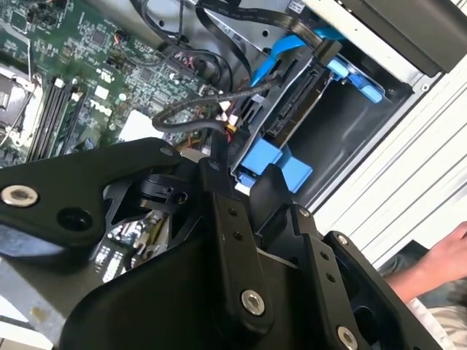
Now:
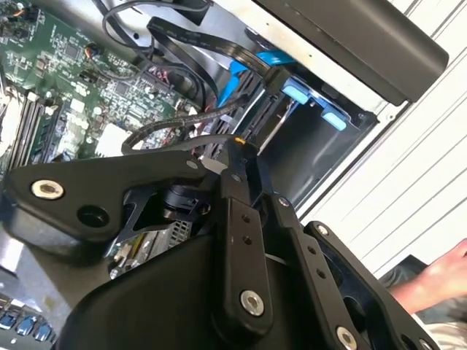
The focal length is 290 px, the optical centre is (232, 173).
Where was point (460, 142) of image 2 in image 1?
[465, 125]
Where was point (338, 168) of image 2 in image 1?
[372, 138]
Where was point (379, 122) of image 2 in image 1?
[413, 92]
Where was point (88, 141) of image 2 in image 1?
[111, 128]
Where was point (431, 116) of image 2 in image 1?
[439, 100]
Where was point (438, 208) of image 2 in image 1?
[443, 190]
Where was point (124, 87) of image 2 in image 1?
[149, 73]
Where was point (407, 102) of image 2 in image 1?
[441, 73]
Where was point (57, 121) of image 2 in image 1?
[80, 108]
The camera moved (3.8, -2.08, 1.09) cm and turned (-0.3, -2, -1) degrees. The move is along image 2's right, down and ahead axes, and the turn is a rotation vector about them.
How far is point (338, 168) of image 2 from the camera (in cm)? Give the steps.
In image 1: (372, 138)
Lens distortion: small
Without the rotation = (372, 138) rotated by (0.3, 2, 1) degrees = (385, 138)
Parallax in x = 385 - 338 = 47 px
Pixels from centre = 385 - 232 = 153 px
Depth = (focal length * move right - pixels from centre * move ahead) / parallax = (290 * 3.8 - 153 * 1.09) / 47 = (1102 - 166.77) / 47 = 935.23 / 47 = 19.9 cm
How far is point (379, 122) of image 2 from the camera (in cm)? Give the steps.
In image 1: (413, 92)
Lens distortion: small
Without the rotation = (413, 92) rotated by (0.3, 2, 1) degrees = (429, 92)
Parallax in x = 429 - 379 = 50 px
Pixels from centre = 429 - 232 = 197 px
Depth = (focal length * move right - pixels from centre * move ahead) / parallax = (290 * 3.8 - 197 * 1.09) / 50 = (1102 - 214.73) / 50 = 887.27 / 50 = 17.7 cm
